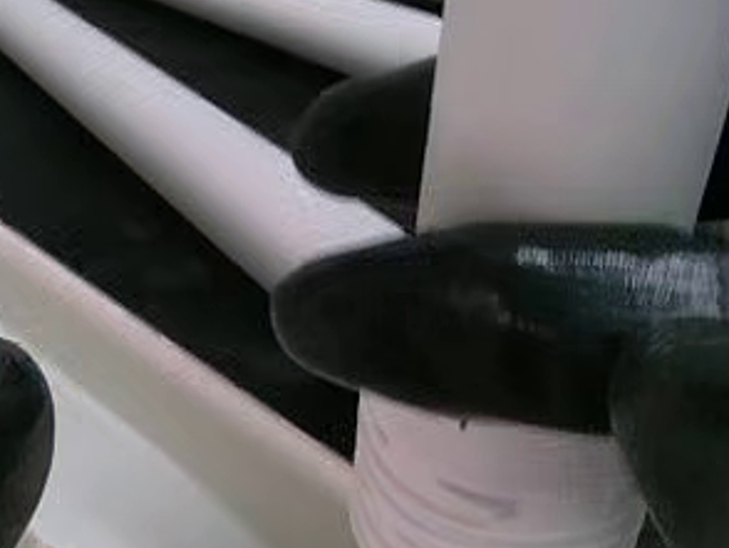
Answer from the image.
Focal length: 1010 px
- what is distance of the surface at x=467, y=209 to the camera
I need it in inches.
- 5 inches
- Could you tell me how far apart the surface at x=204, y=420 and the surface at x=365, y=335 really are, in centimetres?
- 8 centimetres
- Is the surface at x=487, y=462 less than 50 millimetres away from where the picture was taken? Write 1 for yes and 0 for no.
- 0
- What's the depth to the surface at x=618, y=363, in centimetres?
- 10 centimetres
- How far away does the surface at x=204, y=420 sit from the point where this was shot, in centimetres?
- 19 centimetres
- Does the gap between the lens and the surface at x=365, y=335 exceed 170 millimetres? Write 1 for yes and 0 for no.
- 0
